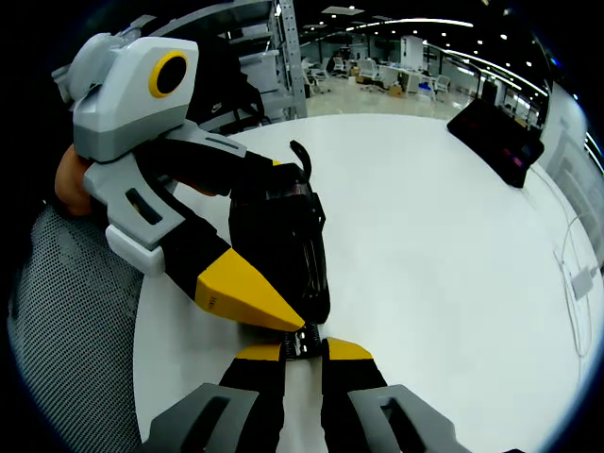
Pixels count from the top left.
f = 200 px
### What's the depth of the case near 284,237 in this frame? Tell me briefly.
The camera is separated from the case near 284,237 by 9.5 cm.

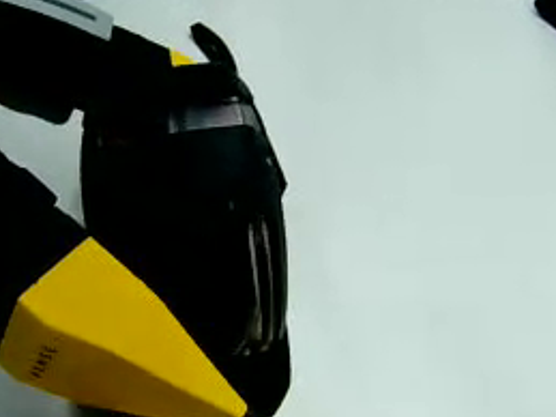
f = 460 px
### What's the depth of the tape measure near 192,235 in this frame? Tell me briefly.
The camera is separated from the tape measure near 192,235 by 9.4 cm.

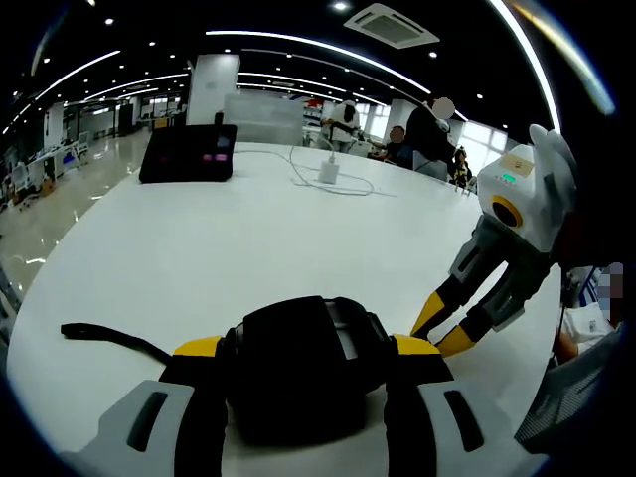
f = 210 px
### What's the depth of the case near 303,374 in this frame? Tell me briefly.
The camera is separated from the case near 303,374 by 7.0 cm.

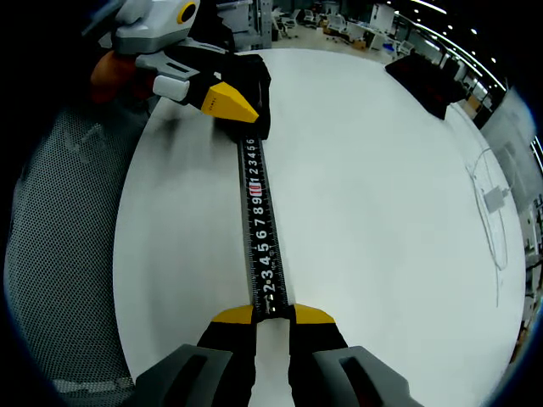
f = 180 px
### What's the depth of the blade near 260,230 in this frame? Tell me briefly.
The camera is separated from the blade near 260,230 by 12.5 cm.

